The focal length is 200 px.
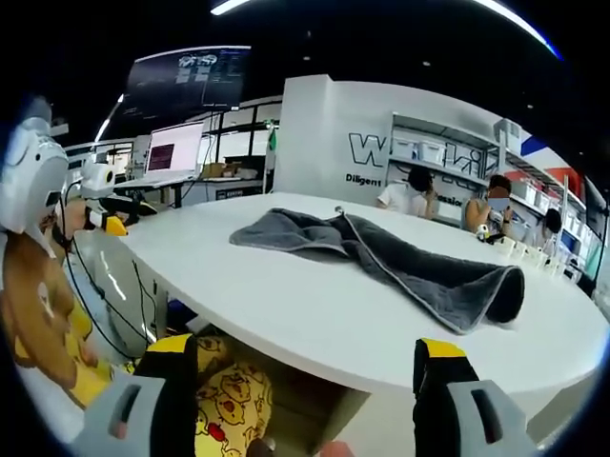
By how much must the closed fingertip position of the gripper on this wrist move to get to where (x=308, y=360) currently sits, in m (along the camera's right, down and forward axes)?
(-0.009, 0.061, 0.049)

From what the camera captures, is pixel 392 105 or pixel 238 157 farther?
pixel 238 157

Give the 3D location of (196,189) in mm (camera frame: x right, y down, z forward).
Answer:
(-1428, -708, 2294)

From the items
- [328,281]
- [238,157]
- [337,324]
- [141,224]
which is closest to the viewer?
[337,324]

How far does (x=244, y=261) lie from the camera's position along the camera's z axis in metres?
0.359

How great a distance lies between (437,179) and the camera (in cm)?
227.9

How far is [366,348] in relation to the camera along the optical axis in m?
0.192

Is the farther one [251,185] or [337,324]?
[251,185]

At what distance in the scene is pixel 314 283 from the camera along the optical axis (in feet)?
1.039

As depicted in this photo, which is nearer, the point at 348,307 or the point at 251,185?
the point at 348,307

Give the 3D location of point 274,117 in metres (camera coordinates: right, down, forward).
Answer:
(-0.612, -2.516, 3.398)

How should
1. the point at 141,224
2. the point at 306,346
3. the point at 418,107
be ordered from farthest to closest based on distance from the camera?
the point at 418,107 > the point at 141,224 > the point at 306,346

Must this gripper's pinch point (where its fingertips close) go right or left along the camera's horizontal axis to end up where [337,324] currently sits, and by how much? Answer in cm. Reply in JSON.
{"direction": "right", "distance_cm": 2.8}

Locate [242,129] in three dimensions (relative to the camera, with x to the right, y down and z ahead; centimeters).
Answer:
(-139.4, -253.8, 375.8)

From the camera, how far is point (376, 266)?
13.74 inches

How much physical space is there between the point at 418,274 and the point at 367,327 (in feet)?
0.491

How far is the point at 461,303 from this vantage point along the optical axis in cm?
24.6

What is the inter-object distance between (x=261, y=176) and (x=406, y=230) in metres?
2.641

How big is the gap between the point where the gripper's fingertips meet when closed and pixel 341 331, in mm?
106

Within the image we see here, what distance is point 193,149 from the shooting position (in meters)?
0.714

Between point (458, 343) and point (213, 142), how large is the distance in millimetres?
5436

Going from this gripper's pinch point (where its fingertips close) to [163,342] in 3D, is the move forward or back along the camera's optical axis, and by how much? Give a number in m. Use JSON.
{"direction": "back", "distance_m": 0.051}

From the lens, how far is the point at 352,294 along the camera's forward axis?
0.293m

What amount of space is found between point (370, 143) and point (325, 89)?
1172 mm

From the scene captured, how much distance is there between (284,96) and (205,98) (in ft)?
9.403

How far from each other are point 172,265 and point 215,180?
2.263m

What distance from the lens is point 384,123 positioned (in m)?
2.408
